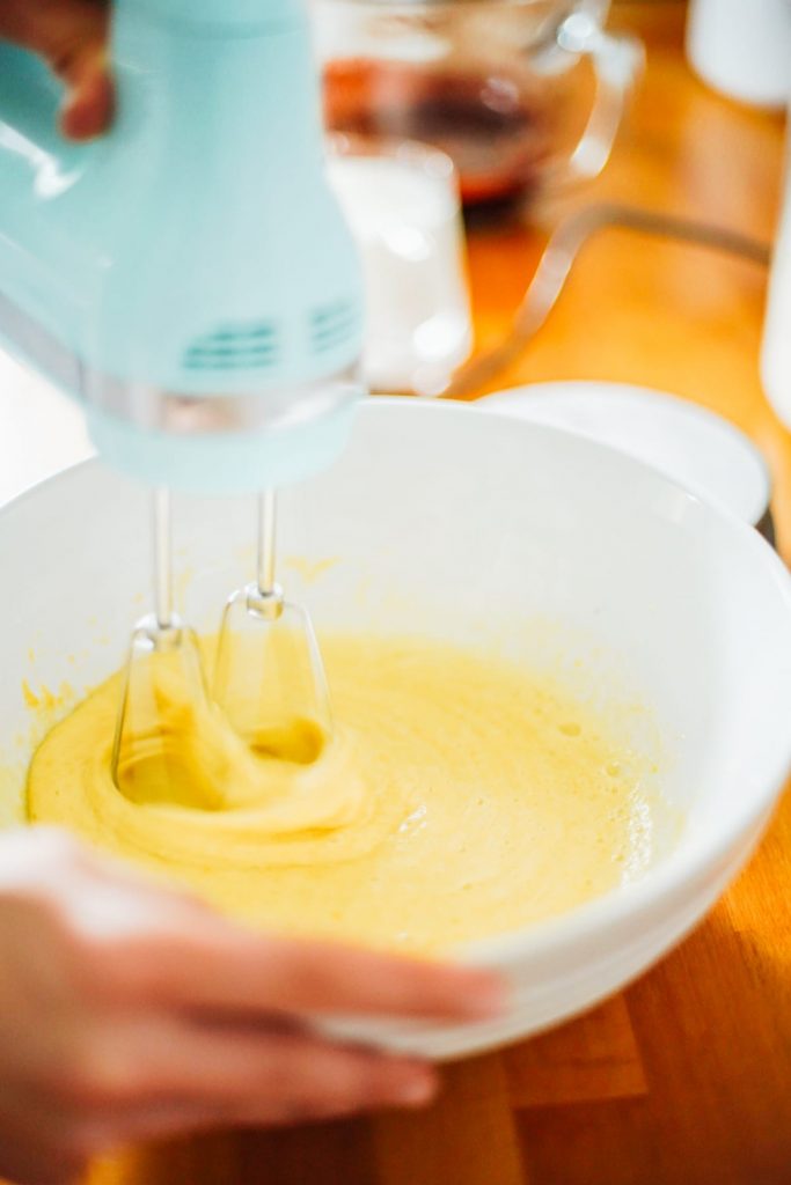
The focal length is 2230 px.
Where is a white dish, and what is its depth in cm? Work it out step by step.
Location: (652, 436)
Edges: (486, 396), (769, 481)
Span in pixels = sqrt((769 - 486)**2 + (481 - 396)**2) = 295 px
Physical span ~ 11.9 cm
Distance from the camera = focal length * physical span / span in pixels = 2230 * 11.9 / 295 = 90.0 cm
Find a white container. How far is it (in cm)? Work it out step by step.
Location: (407, 259)
Edges: (386, 141), (429, 392)
Span in pixels = sqrt((429 - 386)**2 + (392 - 141)**2) = 255 px
Physical span ~ 11.4 cm
Distance from the camera = focal length * physical span / span in pixels = 2230 * 11.4 / 255 = 99.7 cm
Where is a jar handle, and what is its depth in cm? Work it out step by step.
Location: (608, 91)
Edges: (587, 179), (592, 15)
Span in pixels = sqrt((592 - 587)**2 + (179 - 15)**2) = 164 px
Physical span ~ 8.3 cm
Distance from the camera = focal length * physical span / span in pixels = 2230 * 8.3 / 164 = 112.9 cm
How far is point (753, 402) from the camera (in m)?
0.99
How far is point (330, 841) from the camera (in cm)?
74.1
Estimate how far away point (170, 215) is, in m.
0.60
